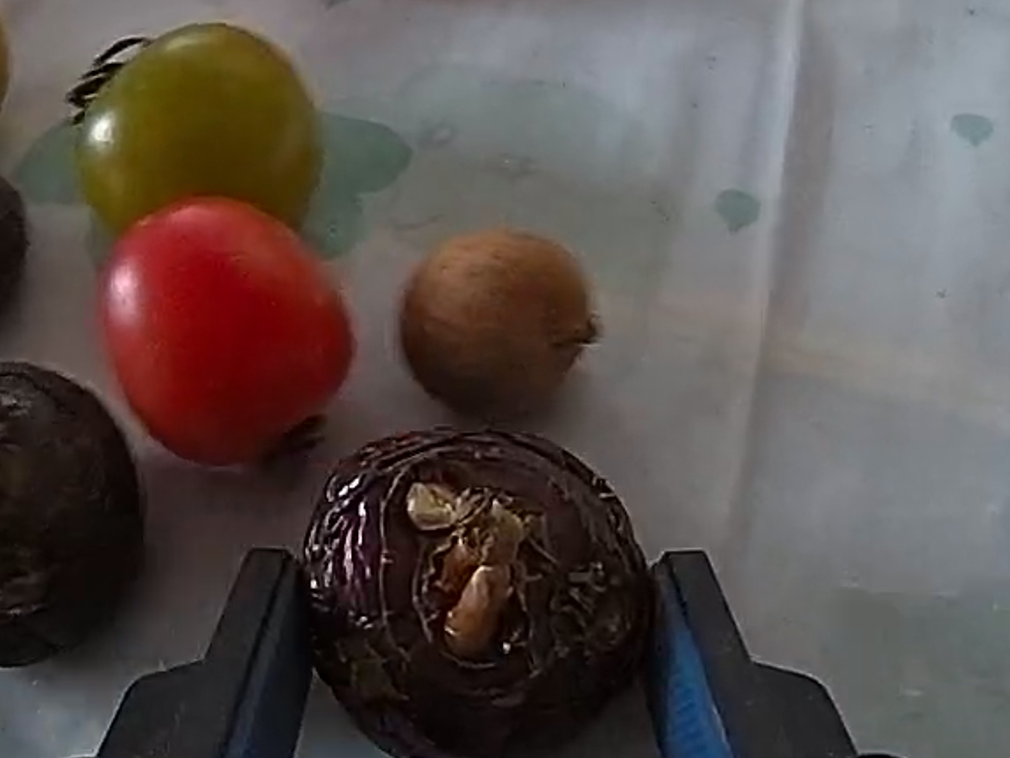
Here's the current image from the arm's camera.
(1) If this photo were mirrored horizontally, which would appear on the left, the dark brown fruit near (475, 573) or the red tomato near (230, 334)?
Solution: the dark brown fruit
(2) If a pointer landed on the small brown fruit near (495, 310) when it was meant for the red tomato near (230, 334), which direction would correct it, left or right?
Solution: left
